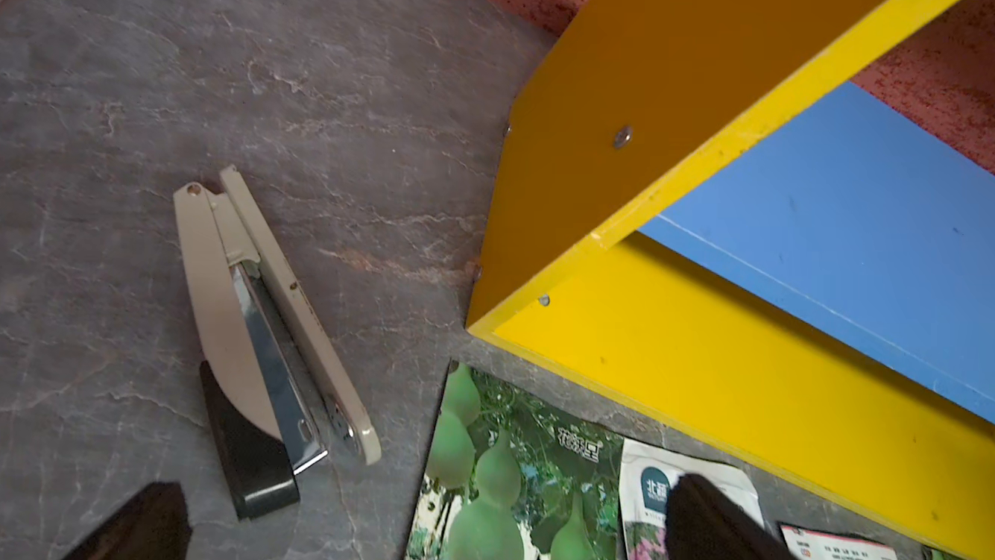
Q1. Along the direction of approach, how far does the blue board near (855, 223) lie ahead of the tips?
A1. 15.3cm

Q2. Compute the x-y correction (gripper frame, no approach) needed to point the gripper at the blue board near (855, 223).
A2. right: 20.8cm, then down: 2.4cm

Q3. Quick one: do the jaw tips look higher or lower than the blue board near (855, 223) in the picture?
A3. lower

